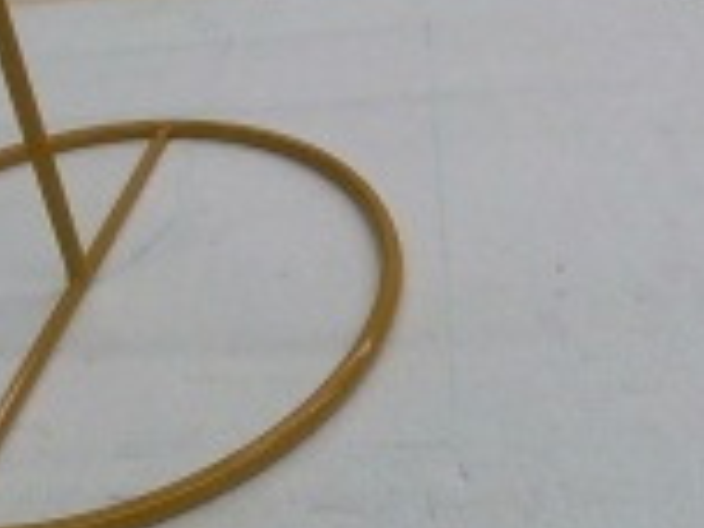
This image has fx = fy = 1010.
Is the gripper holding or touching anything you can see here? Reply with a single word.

No

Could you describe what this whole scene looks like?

A mustard-gold object with a rounded loop, a bar across it and a rod rising from that bar extends in from the left side. It rests on a pale, greyish-white surface with faint lines and a few small dark specks. The rest of the surface is mostly bare, and the picture is a bit blurry.

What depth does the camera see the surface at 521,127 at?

30.4 cm.

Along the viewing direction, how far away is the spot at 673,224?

25.8 cm.

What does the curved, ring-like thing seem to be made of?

It seems to be made of painted or coated metal rod or wire.

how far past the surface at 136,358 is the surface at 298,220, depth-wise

4.0 cm.

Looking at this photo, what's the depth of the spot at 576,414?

20.9 cm.

